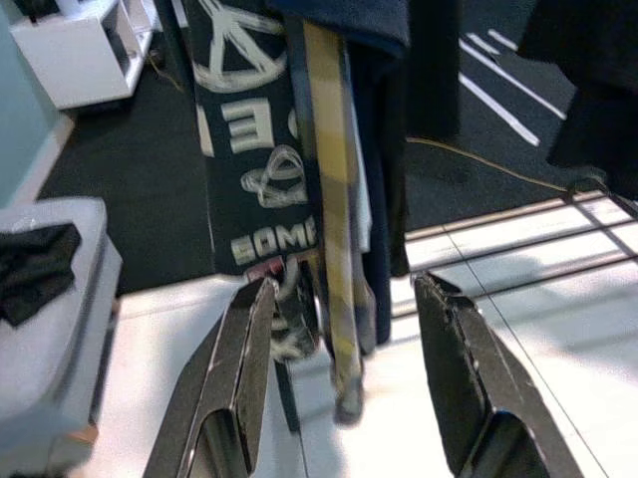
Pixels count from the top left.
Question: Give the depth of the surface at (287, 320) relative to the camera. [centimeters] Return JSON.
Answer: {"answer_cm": 50.6}

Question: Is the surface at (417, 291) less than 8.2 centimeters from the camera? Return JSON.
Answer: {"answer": false}

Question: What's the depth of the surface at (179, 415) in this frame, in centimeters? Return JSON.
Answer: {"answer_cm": 6.9}

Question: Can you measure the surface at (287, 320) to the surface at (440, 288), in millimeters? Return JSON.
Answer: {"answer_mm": 425}

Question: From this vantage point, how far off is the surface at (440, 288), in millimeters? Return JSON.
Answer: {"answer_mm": 97}

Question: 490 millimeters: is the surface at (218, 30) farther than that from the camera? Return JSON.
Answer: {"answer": false}

